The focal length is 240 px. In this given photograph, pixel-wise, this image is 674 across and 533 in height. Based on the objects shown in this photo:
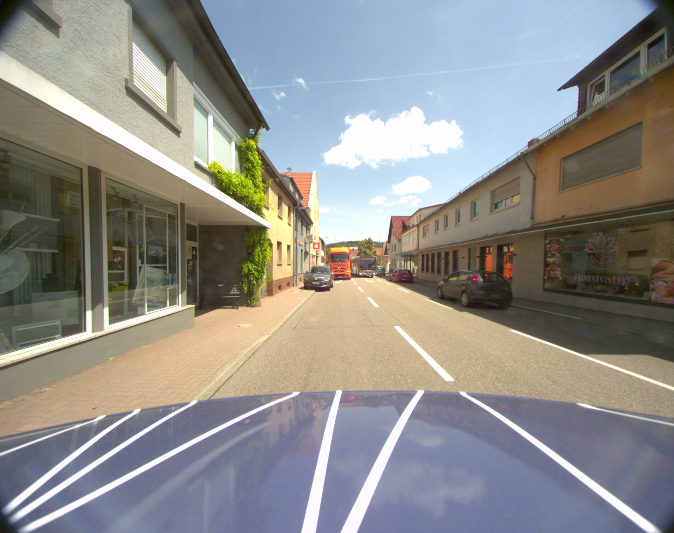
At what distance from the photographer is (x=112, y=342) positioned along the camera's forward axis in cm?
373

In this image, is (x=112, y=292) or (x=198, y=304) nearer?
(x=112, y=292)

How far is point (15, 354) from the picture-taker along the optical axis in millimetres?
2899

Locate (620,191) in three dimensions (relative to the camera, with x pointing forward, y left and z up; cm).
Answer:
(741, -880, 231)

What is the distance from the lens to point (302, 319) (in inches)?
313

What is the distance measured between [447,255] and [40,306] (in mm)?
22752

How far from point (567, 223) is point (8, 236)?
14.2 m

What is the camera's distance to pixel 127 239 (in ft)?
16.3

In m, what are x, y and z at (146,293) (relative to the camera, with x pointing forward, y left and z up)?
(5.02, 3.92, -0.56)

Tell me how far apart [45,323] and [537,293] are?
14.5 m

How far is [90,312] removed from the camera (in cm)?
354

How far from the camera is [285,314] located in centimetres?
862

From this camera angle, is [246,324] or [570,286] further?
[570,286]

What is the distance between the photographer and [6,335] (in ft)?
10.5

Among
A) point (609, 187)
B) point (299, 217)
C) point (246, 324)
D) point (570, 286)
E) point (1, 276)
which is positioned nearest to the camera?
point (1, 276)

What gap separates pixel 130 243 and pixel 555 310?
1315 cm

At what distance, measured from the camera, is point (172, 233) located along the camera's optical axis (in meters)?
5.38

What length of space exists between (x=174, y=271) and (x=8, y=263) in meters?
2.56

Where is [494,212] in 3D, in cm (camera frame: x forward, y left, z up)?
(1414, -927, 318)

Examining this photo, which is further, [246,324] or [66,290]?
[246,324]

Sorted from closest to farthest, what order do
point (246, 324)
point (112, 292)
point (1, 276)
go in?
1. point (1, 276)
2. point (112, 292)
3. point (246, 324)

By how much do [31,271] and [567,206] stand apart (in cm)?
1445

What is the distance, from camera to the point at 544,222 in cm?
1012
